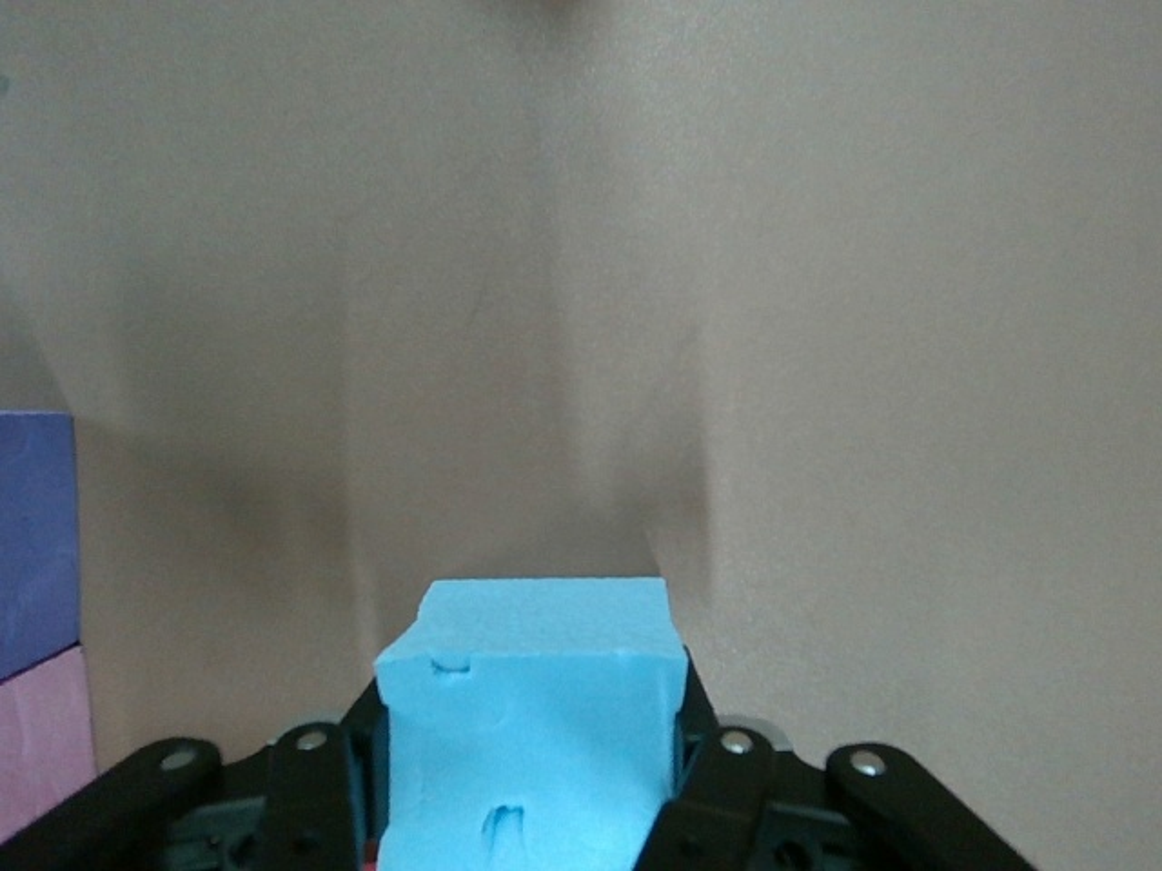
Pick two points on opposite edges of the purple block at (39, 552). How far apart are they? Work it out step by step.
True size ≈ 5.9 cm
Edge pixels: (39, 412), (39, 661)
Size in pixels = 661 - 412 = 249 px
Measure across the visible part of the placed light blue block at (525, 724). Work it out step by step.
True size ≈ 5.1 cm
Edge pixels: (391, 724), (674, 724)
Size in pixels = 674 - 391 = 283 px
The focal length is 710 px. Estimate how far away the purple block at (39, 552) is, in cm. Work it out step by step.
Distance = focal length * true size / size in pixels = 710 * 5.9 / 249 = 16.8 cm
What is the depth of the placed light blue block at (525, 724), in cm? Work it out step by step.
Distance = focal length * true size / size in pixels = 710 * 5.1 / 283 = 12.8 cm
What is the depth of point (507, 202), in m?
0.175
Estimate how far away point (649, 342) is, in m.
0.178
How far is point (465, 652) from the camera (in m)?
0.126
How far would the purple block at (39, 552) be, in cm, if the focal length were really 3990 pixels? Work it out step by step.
Distance = focal length * true size / size in pixels = 3990 * 5.9 / 249 = 94.5 cm
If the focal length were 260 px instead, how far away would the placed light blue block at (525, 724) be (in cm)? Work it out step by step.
Distance = focal length * true size / size in pixels = 260 * 5.1 / 283 = 4.7 cm
